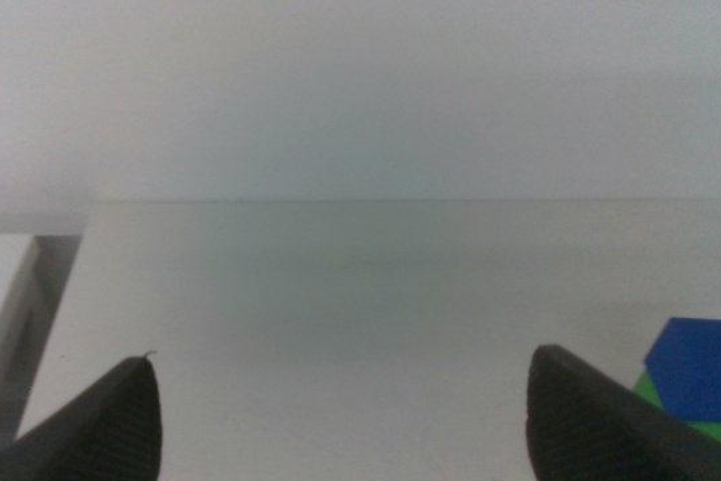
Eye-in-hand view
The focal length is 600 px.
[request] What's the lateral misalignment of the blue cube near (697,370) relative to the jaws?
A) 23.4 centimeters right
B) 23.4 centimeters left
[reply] A) 23.4 centimeters right
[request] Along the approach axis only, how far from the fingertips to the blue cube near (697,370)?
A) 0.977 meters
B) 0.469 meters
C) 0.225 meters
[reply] C) 0.225 meters
